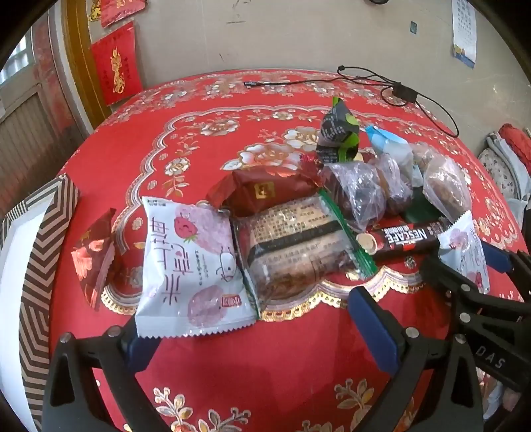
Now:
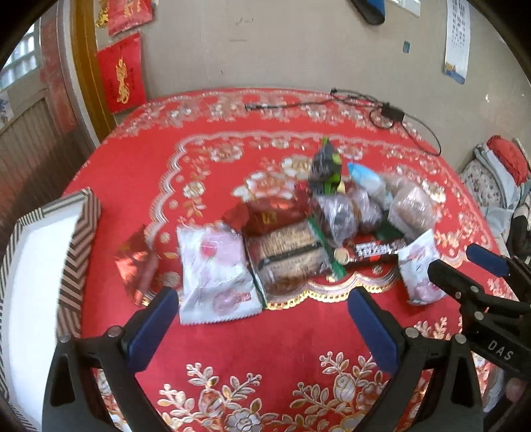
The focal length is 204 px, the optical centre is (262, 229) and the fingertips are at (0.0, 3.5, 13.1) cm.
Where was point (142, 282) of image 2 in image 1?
[98, 279]
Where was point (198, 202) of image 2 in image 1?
[180, 179]
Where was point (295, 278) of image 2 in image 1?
[302, 276]
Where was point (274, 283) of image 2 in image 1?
[270, 283]
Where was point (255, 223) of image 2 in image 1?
[244, 198]
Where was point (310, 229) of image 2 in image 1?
[323, 205]
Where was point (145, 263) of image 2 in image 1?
[102, 253]
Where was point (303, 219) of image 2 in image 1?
[312, 193]
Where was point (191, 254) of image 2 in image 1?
[158, 235]
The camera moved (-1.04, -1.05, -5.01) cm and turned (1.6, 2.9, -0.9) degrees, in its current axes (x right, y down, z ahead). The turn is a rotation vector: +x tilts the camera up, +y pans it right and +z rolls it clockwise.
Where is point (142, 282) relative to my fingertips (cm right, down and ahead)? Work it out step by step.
Same point in image 1: (98, 279)
Lens distortion: too large to triangulate
Depth ≈ 13.5 cm
Right of the camera ≈ -9.4 cm
Down from the camera ≈ 4.2 cm
Offset = (right, down, depth) − fingertips = (-9.4, 4.2, 13.5) − (0.0, 3.5, 13.1) = (-9.4, 0.7, 0.4) cm
Between the fingers? no
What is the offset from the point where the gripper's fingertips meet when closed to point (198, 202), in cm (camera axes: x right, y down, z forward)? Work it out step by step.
Same point in image 1: (180, 179)
Lens distortion: too large to triangulate
Depth ≈ 21.6 cm
Right of the camera ≈ -7.0 cm
Down from the camera ≈ -3.0 cm
Offset = (right, down, depth) − fingertips = (-7.0, -3.0, 21.6) − (0.0, 3.5, 13.1) = (-7.0, -6.5, 8.5) cm
Between the fingers? no
